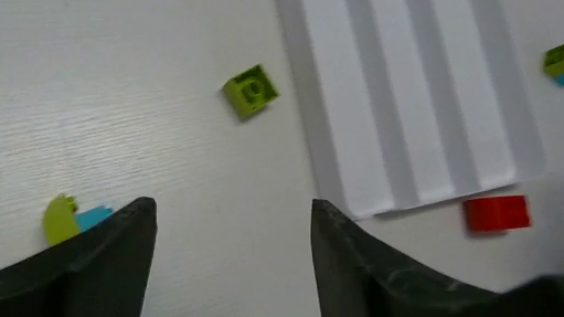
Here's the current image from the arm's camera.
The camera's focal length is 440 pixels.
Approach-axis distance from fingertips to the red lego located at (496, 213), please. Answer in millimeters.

Looks like 141 millimeters.

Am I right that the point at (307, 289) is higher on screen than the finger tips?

No.

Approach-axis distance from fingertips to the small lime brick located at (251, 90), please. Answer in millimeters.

Looks like 188 millimeters.

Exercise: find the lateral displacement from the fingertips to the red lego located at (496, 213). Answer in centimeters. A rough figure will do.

I'd say 24 centimeters to the right.

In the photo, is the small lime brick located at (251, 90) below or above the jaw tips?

The small lime brick located at (251, 90) appears above the jaw tips in the photo.

